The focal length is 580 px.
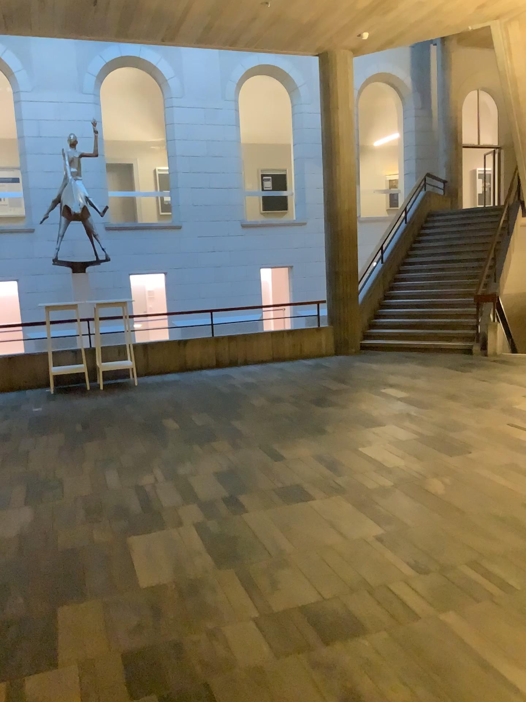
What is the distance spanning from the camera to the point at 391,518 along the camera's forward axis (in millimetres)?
3506

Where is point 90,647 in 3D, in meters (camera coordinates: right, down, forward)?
(-0.72, 1.27, 2.44)

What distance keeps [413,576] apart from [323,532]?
64 cm

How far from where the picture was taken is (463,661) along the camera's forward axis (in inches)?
88.7

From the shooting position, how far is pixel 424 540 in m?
3.22

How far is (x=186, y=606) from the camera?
2.70 meters

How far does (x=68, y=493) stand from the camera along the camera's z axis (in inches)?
162

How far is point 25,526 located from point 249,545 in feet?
4.77

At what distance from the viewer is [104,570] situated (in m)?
3.05

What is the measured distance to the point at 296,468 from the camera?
14.4 feet

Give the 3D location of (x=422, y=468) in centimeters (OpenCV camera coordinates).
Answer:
(117, 92, 426)

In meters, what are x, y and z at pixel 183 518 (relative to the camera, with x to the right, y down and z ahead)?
(-0.49, 1.09, 3.63)

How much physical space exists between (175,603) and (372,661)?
955mm

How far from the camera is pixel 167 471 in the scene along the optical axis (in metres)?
4.46

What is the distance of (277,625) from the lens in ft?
8.30
